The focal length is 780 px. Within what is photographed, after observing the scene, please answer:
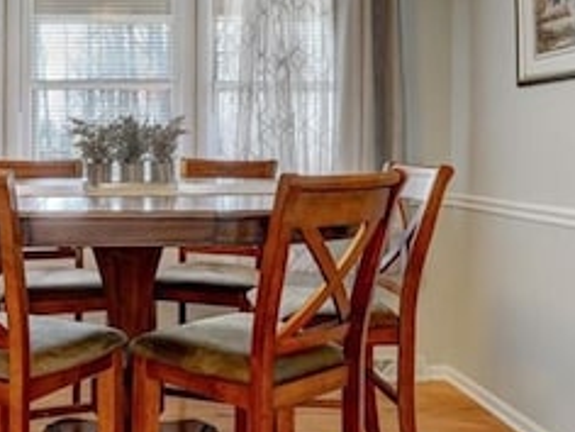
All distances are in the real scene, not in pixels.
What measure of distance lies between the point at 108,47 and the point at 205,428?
1.85m

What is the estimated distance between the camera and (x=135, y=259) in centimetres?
220

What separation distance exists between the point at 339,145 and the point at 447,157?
1.83 feet

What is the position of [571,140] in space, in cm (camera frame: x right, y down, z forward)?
(95, -27, 298)

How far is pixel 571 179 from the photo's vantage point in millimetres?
2983

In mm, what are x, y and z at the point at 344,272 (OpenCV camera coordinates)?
(113, 120, 1811)

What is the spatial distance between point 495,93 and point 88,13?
1843 millimetres

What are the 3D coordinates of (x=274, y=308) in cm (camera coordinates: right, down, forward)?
(-4, 19, 169)

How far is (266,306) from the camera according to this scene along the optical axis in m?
1.68

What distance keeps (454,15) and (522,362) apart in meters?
1.61

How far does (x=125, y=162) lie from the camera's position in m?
2.50

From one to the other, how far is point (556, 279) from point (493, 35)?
1.11 meters

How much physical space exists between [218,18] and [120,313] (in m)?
1.85

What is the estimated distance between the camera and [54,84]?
354 centimetres

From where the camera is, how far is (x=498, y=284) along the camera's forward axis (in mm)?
3523

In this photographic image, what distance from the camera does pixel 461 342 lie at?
3873mm

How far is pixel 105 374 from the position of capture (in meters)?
1.92

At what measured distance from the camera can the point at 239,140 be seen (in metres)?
3.65
